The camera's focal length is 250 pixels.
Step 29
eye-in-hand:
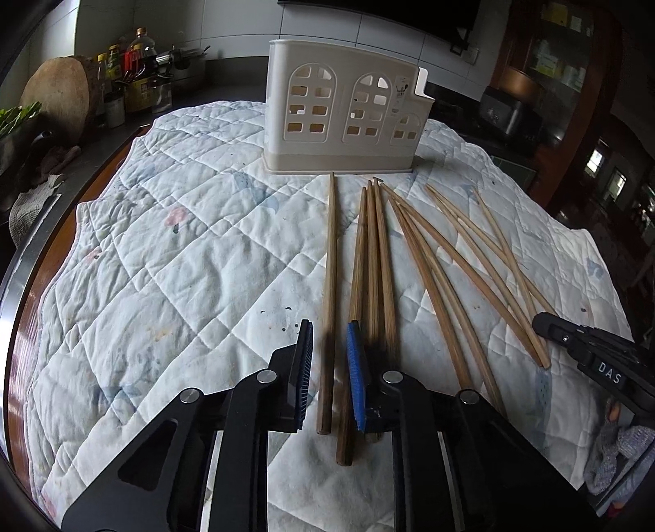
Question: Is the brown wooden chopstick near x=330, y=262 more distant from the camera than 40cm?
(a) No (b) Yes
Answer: (a) No

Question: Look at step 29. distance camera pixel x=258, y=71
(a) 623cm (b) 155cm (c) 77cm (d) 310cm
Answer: (c) 77cm

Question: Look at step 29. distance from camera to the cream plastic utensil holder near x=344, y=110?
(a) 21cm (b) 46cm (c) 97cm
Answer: (a) 21cm

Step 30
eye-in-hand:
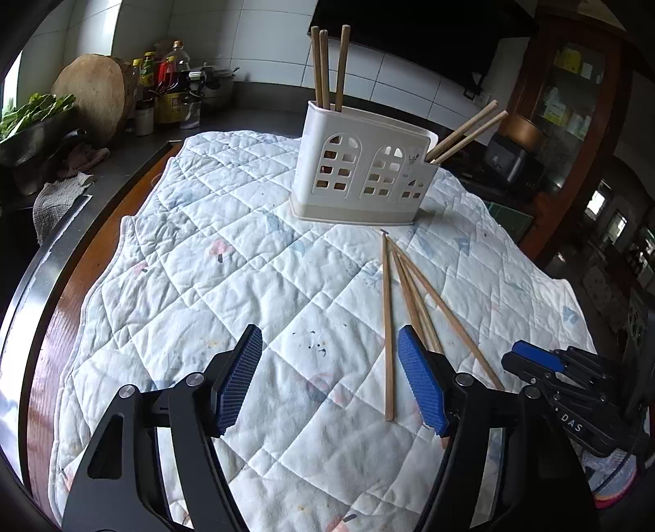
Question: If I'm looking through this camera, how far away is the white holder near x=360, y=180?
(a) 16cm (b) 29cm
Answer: (b) 29cm

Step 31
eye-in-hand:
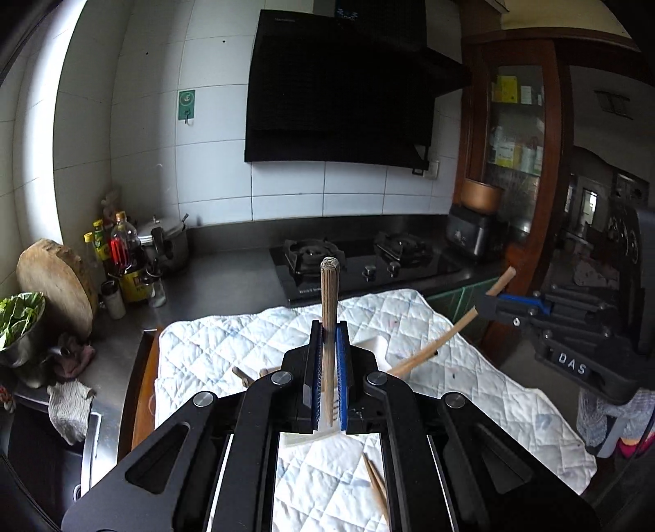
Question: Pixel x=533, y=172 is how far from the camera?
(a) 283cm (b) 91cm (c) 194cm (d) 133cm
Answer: (b) 91cm

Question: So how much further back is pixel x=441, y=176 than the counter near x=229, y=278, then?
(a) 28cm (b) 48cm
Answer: (b) 48cm

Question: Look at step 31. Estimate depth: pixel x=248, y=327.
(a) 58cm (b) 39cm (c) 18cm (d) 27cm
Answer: (a) 58cm

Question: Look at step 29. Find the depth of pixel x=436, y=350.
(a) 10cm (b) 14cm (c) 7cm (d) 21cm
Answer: (b) 14cm

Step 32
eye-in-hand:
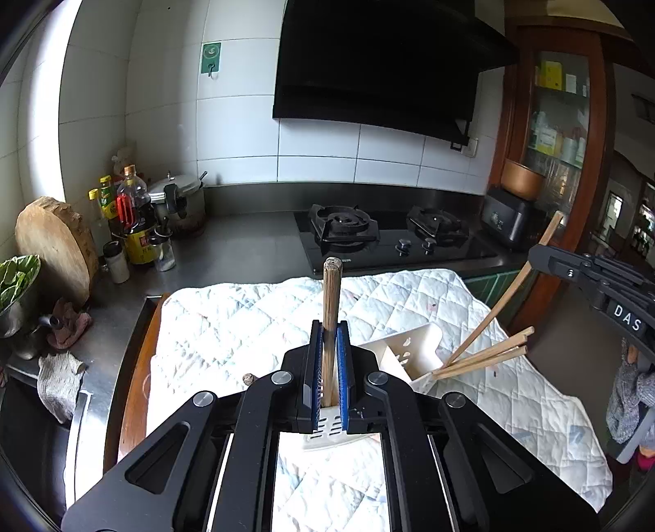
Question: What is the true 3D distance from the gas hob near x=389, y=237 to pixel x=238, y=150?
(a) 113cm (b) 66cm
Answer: (b) 66cm

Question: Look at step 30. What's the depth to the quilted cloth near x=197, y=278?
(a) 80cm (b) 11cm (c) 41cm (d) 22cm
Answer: (d) 22cm

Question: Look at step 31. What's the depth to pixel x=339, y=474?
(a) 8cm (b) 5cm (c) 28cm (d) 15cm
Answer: (c) 28cm

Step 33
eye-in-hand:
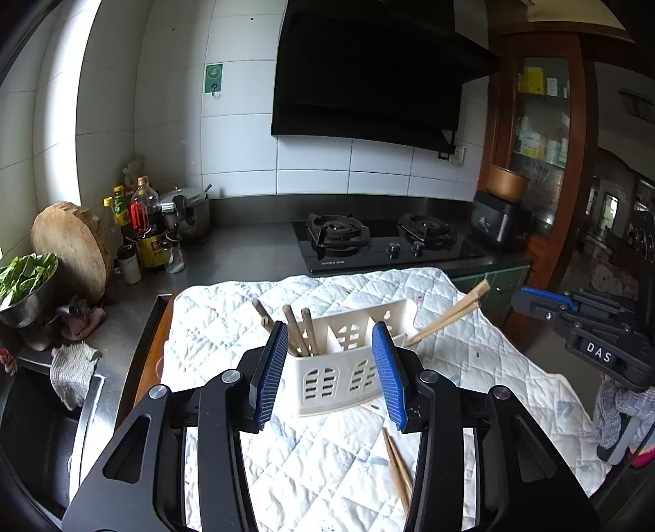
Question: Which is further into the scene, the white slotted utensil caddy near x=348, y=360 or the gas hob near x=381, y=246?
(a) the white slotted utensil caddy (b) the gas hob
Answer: (b) the gas hob

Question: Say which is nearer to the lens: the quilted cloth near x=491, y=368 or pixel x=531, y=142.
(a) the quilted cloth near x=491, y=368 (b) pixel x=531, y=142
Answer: (a) the quilted cloth near x=491, y=368

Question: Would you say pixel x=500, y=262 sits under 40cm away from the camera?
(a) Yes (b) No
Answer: (b) No

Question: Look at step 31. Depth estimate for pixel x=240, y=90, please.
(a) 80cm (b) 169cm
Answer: (a) 80cm

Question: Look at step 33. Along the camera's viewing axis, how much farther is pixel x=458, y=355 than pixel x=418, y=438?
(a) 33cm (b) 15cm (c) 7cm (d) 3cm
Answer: (b) 15cm

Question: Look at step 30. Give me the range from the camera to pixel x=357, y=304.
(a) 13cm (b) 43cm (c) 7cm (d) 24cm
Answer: (d) 24cm

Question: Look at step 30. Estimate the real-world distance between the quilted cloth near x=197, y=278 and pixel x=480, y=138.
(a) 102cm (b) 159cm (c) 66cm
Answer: (b) 159cm

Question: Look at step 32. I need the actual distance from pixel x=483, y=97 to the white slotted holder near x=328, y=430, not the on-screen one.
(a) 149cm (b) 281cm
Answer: (a) 149cm

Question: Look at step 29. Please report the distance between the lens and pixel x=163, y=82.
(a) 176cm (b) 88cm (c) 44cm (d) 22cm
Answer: (c) 44cm

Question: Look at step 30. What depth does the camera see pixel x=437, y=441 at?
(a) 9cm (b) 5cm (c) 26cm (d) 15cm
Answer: (d) 15cm

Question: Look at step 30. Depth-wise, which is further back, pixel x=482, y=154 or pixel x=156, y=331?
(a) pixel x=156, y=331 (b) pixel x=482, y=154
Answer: (b) pixel x=482, y=154

